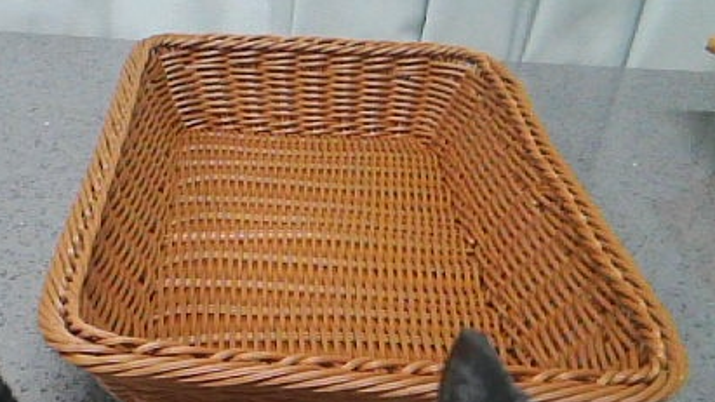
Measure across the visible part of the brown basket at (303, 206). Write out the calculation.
Physical span ≈ 24.3 cm
Edges: (62, 234), (619, 244)
Span in the image = √((619 − 62)² + (244 − 234)²) = 557 px
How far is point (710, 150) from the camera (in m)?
0.631
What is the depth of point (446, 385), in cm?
11.2
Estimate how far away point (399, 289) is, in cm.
43.7
